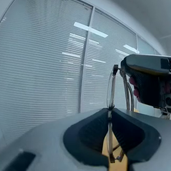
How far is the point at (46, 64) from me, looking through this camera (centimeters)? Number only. 75.6
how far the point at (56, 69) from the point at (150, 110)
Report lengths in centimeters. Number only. 218.7
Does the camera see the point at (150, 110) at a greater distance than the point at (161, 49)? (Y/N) N.
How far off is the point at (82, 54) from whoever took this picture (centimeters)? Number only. 86.9
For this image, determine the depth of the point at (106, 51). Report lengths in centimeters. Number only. 96.8
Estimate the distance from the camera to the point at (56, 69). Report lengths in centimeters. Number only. 79.8
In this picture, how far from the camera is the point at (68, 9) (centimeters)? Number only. 72.9
